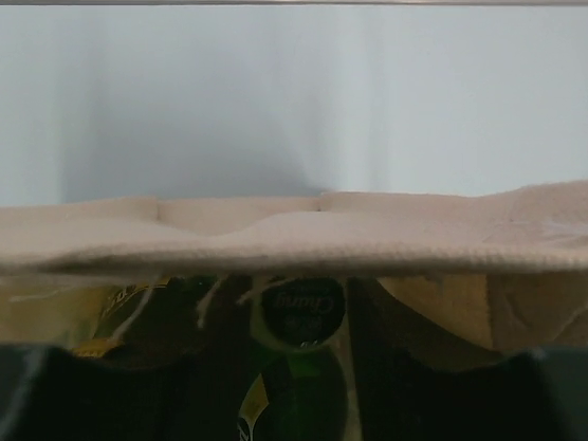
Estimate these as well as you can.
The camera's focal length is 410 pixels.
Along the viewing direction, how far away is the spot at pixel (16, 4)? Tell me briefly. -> Around 0.295m.
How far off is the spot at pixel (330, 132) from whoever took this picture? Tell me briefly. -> Close to 0.303m.
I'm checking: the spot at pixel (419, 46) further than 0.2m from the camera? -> Yes.
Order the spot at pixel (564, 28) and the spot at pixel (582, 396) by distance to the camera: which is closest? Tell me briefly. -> The spot at pixel (582, 396), it seems.
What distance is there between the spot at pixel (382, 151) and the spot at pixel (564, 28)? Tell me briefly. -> Close to 0.174m.
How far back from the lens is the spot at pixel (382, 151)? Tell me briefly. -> Estimated at 0.306m.
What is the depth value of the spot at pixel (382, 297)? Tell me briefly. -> About 0.109m.
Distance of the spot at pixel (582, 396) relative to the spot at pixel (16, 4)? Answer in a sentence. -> It comes to 0.380m.
